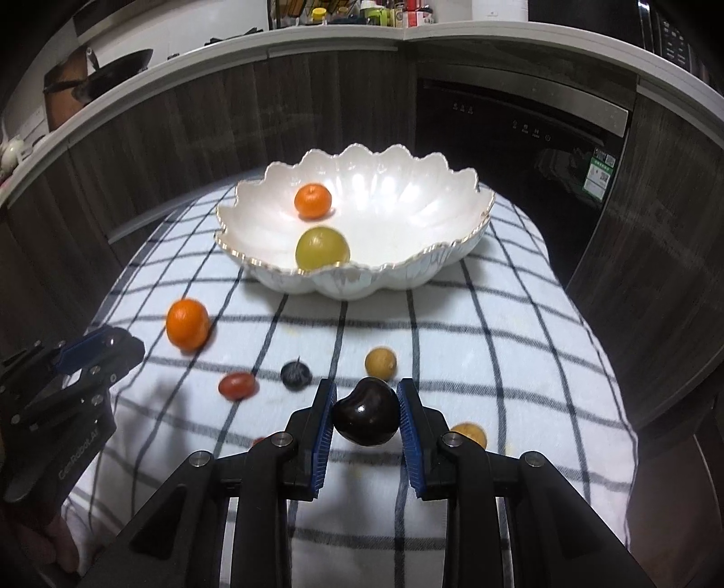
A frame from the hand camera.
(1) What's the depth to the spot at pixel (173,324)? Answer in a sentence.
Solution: The z-distance from the camera to the spot at pixel (173,324) is 18.9 cm.
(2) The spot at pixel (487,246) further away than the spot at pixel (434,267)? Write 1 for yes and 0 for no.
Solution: 1
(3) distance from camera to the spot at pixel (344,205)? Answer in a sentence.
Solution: Relative to the camera, the spot at pixel (344,205) sits at a depth of 35.2 cm.
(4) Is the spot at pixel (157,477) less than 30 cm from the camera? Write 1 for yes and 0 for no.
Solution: 1
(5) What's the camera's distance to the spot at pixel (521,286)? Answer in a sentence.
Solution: Seen from the camera, the spot at pixel (521,286) lies at a depth of 24.3 cm.
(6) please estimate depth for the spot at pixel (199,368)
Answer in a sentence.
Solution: Seen from the camera, the spot at pixel (199,368) lies at a depth of 20.1 cm.
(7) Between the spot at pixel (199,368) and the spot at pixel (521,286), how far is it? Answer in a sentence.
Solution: The direct distance between the spot at pixel (521,286) and the spot at pixel (199,368) works out to 30.4 cm.
